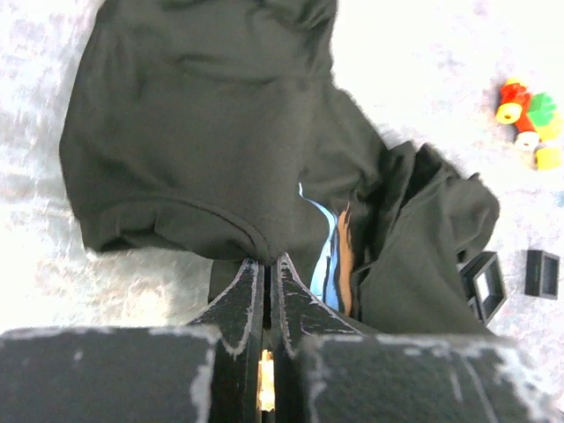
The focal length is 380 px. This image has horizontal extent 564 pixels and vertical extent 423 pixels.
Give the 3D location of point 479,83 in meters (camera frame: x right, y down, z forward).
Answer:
(0.263, -0.170, 0.508)

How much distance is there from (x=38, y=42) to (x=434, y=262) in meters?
0.352

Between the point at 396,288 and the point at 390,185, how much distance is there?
0.095 metres

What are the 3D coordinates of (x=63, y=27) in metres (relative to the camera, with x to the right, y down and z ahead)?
(-0.131, -0.110, 0.223)

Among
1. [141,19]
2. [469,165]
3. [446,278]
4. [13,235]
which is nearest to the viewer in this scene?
[13,235]

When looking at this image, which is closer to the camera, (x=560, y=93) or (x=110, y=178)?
(x=110, y=178)

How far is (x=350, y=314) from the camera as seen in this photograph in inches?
13.24

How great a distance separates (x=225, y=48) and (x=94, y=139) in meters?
0.118

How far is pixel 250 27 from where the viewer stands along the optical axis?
11.54 inches

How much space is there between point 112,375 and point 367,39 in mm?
408

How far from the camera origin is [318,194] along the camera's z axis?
1.037 feet

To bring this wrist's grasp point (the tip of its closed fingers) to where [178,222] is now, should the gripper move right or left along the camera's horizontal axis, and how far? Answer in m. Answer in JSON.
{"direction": "left", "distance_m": 0.052}

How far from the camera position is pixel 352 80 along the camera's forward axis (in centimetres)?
36.7

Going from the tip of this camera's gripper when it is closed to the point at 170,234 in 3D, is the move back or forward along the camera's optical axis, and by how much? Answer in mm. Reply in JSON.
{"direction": "forward", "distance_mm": 59}

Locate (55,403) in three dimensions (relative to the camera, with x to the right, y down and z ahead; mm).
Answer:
(-18, 15, 29)

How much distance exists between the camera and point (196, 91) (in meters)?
0.257

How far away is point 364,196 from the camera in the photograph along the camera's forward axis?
14.10 inches

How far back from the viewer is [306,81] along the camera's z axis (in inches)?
12.27

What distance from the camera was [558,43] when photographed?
2.016 ft

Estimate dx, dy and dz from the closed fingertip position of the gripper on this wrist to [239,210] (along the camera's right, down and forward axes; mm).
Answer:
(-19, -20, 67)

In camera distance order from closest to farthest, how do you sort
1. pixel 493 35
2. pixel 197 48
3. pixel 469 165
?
1. pixel 197 48
2. pixel 469 165
3. pixel 493 35

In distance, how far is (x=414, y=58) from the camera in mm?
426

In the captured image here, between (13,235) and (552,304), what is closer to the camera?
(13,235)

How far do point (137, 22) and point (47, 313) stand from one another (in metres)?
0.187

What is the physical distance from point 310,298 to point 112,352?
0.069 meters

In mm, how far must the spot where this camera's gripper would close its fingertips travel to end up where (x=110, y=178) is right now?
127

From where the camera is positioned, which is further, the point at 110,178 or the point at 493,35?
the point at 493,35
